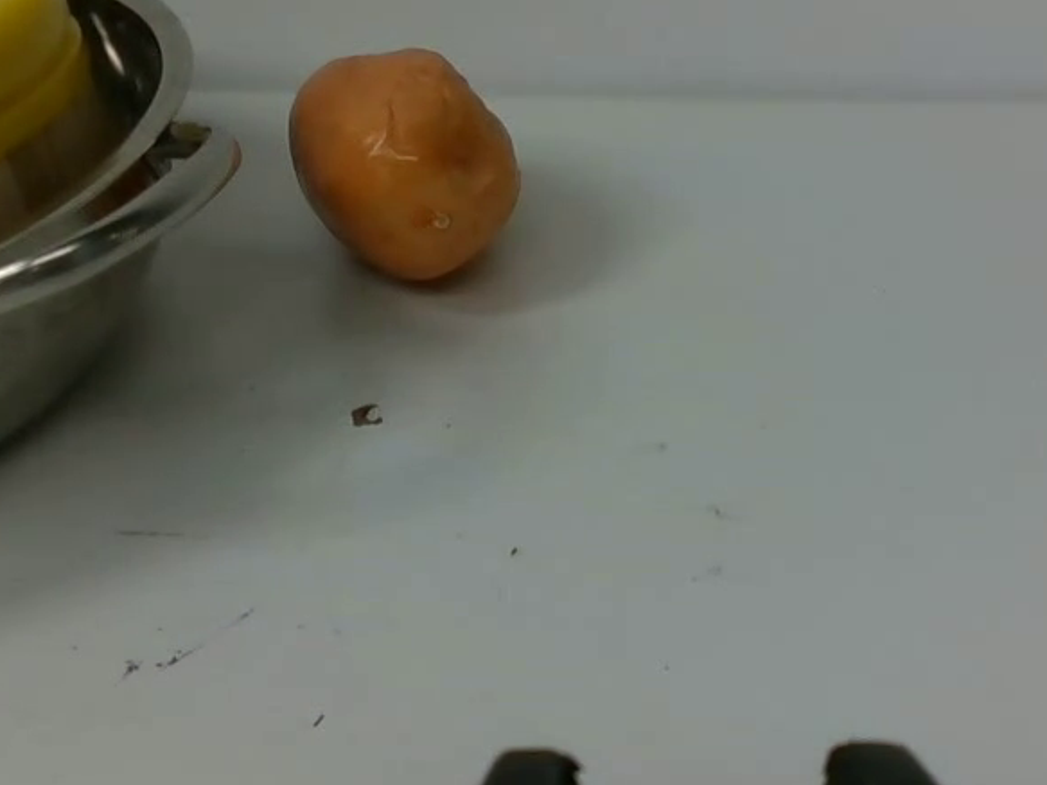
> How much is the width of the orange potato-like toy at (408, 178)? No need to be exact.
~70 millimeters
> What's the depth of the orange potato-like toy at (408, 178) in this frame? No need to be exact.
~445 millimeters
